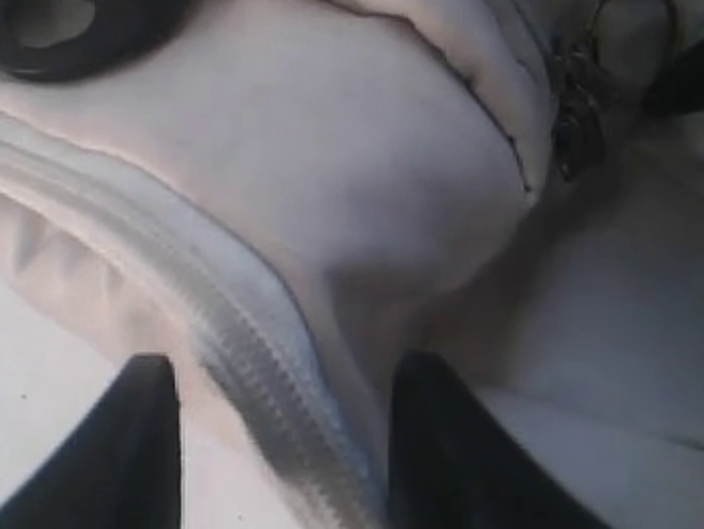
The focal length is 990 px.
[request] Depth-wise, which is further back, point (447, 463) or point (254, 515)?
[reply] point (254, 515)
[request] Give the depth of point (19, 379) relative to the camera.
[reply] 35.9 cm
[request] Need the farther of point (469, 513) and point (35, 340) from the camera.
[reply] point (35, 340)
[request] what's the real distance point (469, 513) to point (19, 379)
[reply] 30.3 cm
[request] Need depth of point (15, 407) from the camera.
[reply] 35.9 cm
